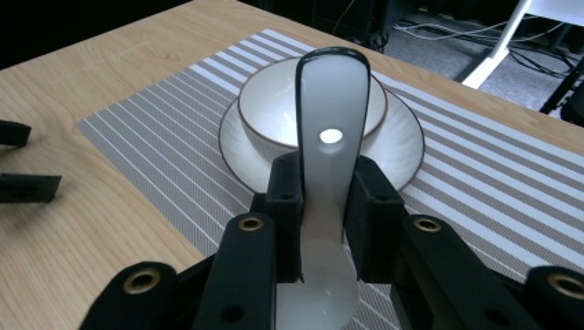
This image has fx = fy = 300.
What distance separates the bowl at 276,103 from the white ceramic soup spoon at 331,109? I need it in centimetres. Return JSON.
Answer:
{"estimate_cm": 17.6}
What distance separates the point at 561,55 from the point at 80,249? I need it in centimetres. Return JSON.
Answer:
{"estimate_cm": 217.2}
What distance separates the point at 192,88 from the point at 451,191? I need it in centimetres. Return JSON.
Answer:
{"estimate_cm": 30.5}
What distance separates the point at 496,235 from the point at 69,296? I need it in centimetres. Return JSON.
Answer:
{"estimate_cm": 31.8}
